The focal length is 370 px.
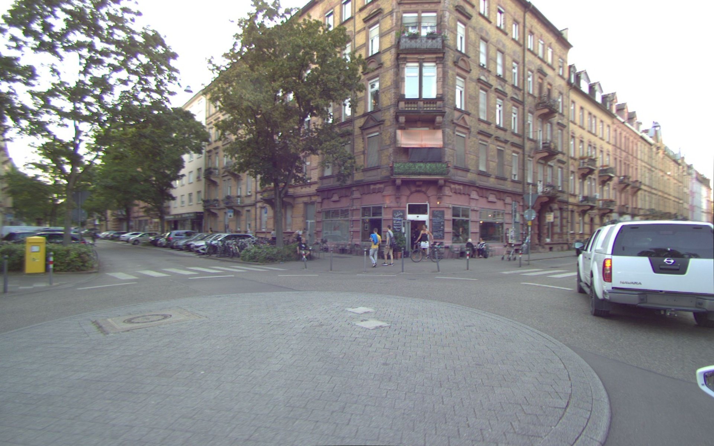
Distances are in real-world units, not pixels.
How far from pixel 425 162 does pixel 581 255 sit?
41.3 feet

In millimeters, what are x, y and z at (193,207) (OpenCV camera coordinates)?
(-22274, -2302, 49209)

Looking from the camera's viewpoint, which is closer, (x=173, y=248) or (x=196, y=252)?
(x=196, y=252)

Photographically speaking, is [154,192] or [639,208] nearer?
[154,192]

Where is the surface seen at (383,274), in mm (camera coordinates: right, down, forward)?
(852, 1678, 12995)

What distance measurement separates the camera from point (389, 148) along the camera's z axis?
21750 millimetres

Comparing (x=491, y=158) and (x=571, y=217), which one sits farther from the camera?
(x=571, y=217)

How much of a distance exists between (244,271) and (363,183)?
11.5 m

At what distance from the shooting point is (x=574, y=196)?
120ft

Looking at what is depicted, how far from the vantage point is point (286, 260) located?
64.6ft

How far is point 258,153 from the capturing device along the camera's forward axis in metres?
19.8

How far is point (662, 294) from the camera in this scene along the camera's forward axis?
571 centimetres

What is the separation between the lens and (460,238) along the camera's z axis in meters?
22.8

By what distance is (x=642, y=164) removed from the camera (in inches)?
2250

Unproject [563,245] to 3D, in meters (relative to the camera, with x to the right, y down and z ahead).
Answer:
(19.16, 1.78, 34.33)

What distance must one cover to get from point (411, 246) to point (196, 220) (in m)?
35.6

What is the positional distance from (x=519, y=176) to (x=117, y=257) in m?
28.0

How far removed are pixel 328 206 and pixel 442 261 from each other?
11090mm

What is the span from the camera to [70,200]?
15.2 metres

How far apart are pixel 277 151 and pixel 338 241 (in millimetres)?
7490

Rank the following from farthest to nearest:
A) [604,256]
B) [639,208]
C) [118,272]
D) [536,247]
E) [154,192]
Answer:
1. [639,208]
2. [154,192]
3. [536,247]
4. [118,272]
5. [604,256]

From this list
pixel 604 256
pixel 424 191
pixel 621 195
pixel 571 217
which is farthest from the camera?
pixel 621 195

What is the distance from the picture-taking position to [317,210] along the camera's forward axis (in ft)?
89.8
